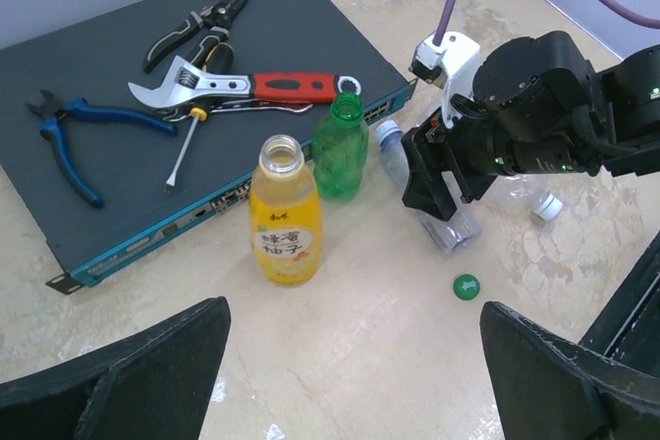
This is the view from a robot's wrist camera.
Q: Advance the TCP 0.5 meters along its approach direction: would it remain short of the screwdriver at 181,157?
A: no
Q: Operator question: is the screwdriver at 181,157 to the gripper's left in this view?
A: yes
